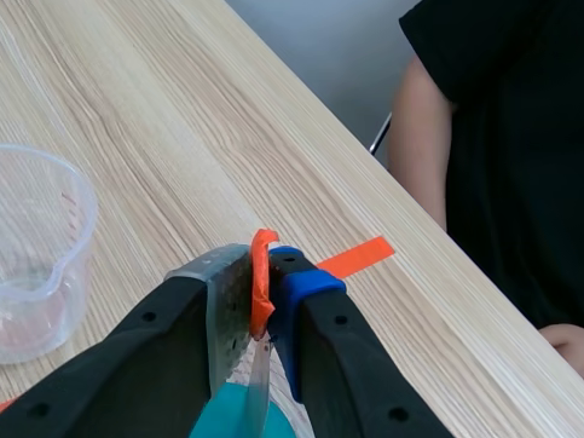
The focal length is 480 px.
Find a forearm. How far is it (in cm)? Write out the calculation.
Position in the image: (420, 134)
Endpoints: (390, 141), (450, 144)
Size in the image = sqrt((450 - 390)**2 + (144 - 141)**2) = 60 px
Real size ~ 7.8 cm
Depth = focal length * real size / size in the image = 480 * 7.8 / 60 = 62.4 cm
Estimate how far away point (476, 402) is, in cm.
33.5
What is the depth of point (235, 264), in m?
0.114
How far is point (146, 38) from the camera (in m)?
0.480
